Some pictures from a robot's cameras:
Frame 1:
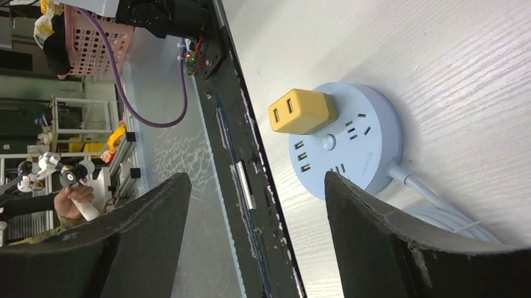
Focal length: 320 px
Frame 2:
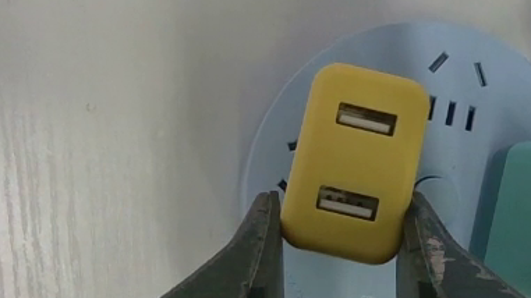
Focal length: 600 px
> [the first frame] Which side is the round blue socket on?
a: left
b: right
b
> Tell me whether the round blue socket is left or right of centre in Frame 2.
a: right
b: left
a
